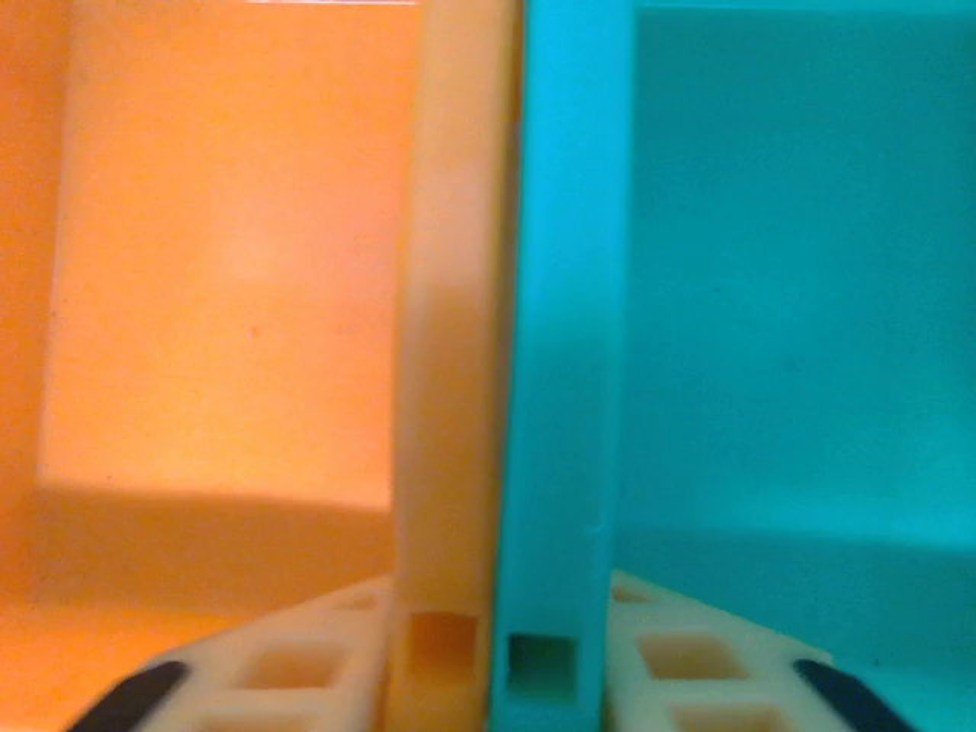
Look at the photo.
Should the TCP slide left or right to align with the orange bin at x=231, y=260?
left

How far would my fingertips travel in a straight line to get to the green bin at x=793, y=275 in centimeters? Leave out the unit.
9.4

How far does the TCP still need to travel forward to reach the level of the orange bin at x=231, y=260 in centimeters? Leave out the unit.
7.0

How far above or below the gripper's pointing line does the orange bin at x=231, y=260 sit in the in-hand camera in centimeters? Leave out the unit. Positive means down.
-3.5

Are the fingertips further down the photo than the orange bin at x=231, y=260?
yes

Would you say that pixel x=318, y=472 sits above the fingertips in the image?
yes

